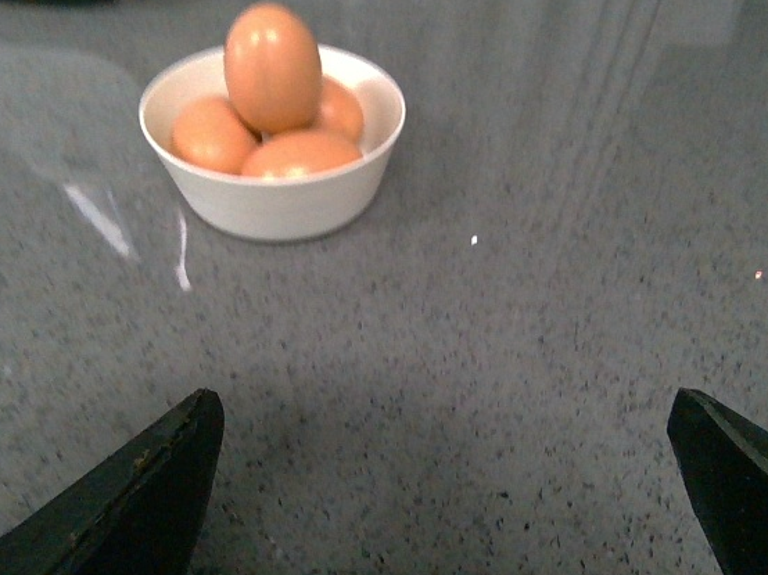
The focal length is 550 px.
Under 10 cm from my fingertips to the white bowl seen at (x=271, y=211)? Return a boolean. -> false
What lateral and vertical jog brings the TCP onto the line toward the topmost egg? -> About 5.8 cm to the left and 3.8 cm up.
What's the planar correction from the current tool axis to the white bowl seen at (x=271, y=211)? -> To line the gripper up with the white bowl seen at (x=271, y=211) in its own frame, it should move 5.8 cm to the left and 2.1 cm down.
